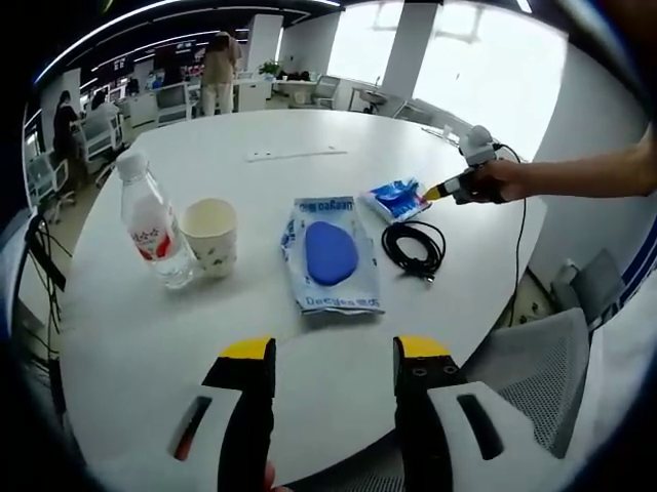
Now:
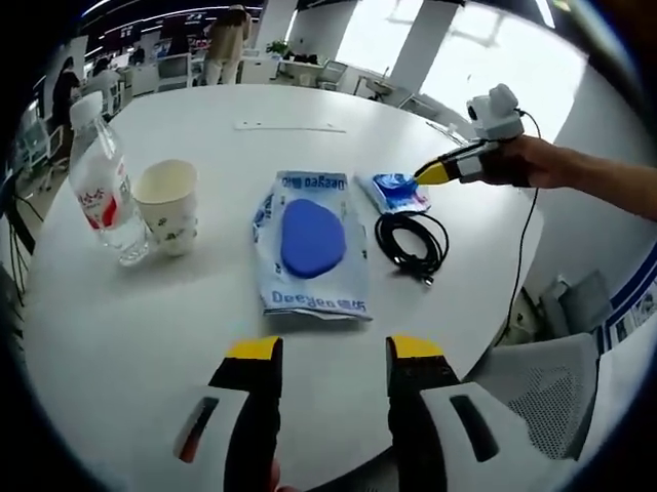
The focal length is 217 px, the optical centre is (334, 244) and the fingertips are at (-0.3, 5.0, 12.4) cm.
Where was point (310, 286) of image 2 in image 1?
[334, 291]
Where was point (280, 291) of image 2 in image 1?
[312, 296]
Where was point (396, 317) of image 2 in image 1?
[404, 310]
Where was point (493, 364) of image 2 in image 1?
[494, 344]
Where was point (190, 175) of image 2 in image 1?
[231, 212]
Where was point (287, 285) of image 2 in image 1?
[316, 291]
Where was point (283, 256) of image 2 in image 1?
[310, 270]
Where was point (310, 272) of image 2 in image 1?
[332, 280]
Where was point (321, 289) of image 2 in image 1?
[342, 292]
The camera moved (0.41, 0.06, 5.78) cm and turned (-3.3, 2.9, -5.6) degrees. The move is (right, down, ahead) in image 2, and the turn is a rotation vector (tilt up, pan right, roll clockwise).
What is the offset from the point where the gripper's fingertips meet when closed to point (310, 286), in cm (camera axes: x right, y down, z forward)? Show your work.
In image 1: (334, 291)
Lens distortion: small
Without the rotation = (334, 291) rotated by (3.3, -2.9, 5.6) degrees = (319, 277)
Parallax in x = 319 − 310 = 9 px, too small to triangulate
Estimated depth ≈ 20.5 cm
Right of the camera = (x − centre x) × depth ÷ focal length = (310 − 334) × 20.5 ÷ 217 = -2.3 cm
Down from the camera = (y − centre y) × depth ÷ focal length = (286 − 244) × 20.5 ÷ 217 = 4.0 cm
From the fingertips = (right, down, depth) − fingertips = (-2.3, 4.0, 20.5) − (-0.3, 5.0, 12.4) = (-2.0, -1.0, 8.1) cm
Would the fingertips close on that exact spot? no
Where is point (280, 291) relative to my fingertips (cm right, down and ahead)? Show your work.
In image 1: (312, 296)
Lens distortion: small
Without the rotation = (312, 296) rotated by (3.3, -2.9, 5.6) degrees = (297, 280)
Parallax in x = 297 − 280 = 17 px
Pixels from centre = 297 − 334 = -37 px
Depth = (focal length × move right − pixels from centre × move ahead) ÷ parallax = (217 × 0.41 − (-37) × 5.78) ÷ 17 = (88.97 − (-213.86)) ÷ 17 = 302.83 ÷ 17 = 17.8 cm
Right of the camera ≈ -4.6 cm
Down from the camera ≈ 4.0 cm
From the fingertips = (right, down, depth) − fingertips = (-4.6, 4.0, 17.8) − (-0.3, 5.0, 12.4) = (-4.3, -1.0, 5.4) cm
Would the fingertips close on that exact spot? no
